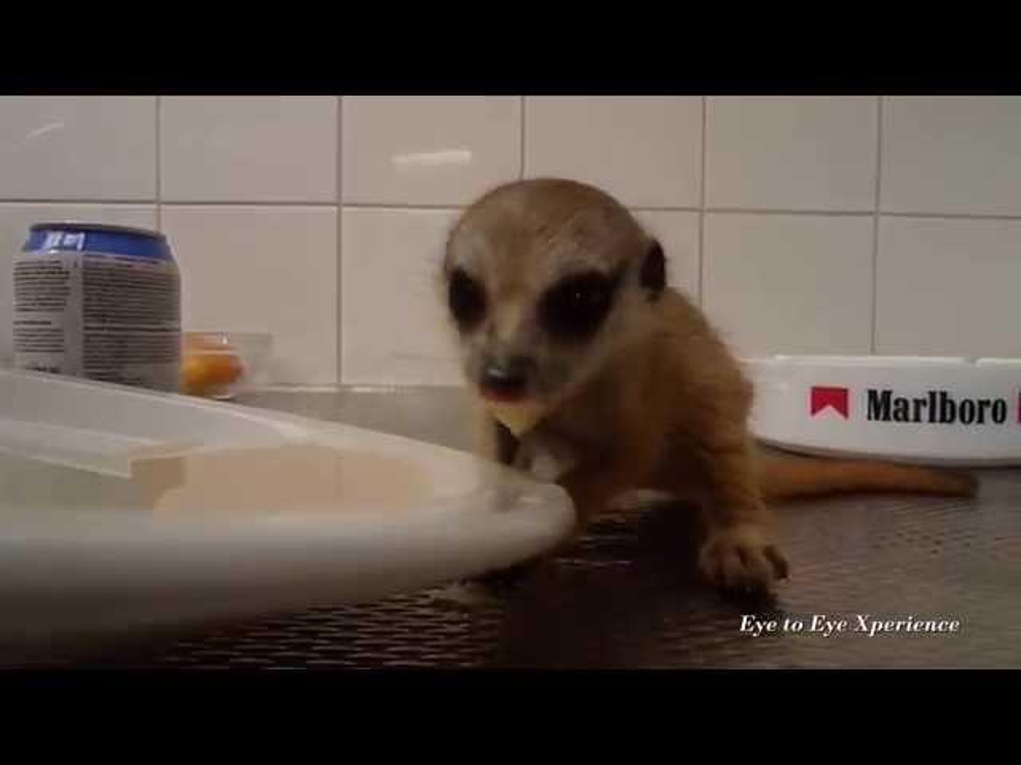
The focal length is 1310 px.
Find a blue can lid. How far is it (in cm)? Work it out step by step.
Pixel: (98, 239)
Edge pixels: (29, 235), (169, 247)
Size in pixels = √((169 - 29)² + (247 - 235)²) = 141 px
Real size ≈ 5.2 cm
Depth = focal length × real size / size in pixels = 1310 × 5.2 / 141 = 48.3 cm
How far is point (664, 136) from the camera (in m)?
0.69
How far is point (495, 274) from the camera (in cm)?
38.1
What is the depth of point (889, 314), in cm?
71.1
